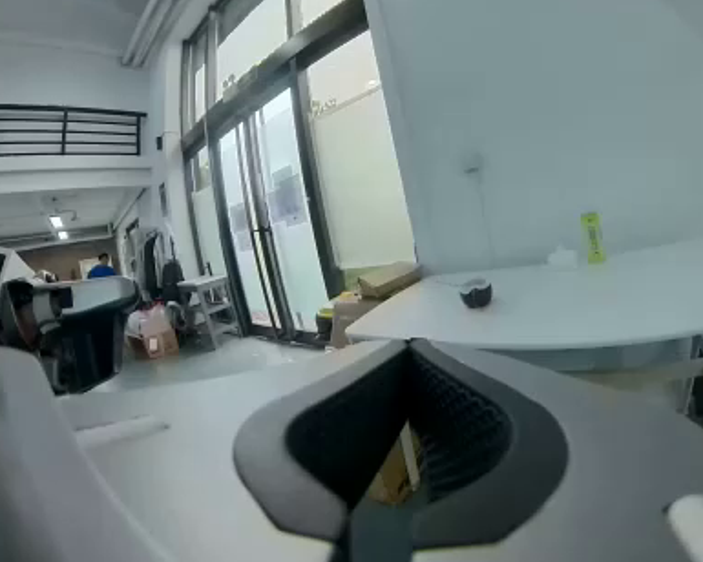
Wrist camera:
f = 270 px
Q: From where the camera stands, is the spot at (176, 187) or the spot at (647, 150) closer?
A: spot at (647, 150)
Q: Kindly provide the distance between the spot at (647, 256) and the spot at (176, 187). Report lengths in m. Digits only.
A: 4.85
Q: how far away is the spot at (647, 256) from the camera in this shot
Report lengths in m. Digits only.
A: 0.60
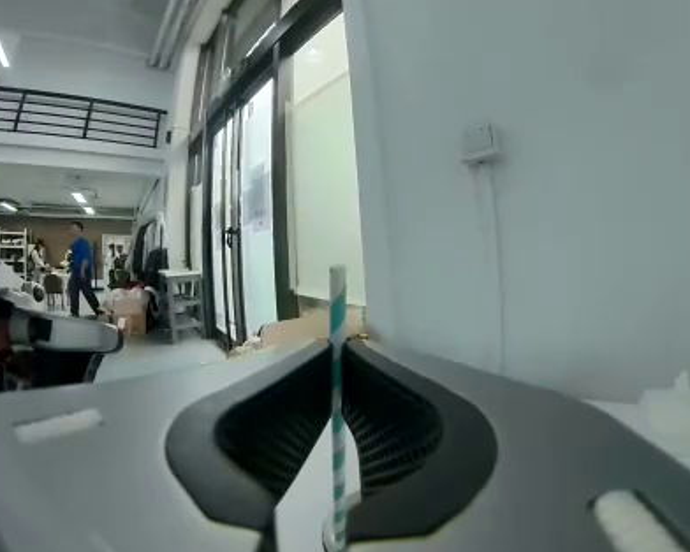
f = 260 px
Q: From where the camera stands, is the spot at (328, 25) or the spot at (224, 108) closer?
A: spot at (328, 25)
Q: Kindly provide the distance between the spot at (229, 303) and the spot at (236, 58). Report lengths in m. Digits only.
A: 2.68
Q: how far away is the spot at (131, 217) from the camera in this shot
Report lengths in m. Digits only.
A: 4.13
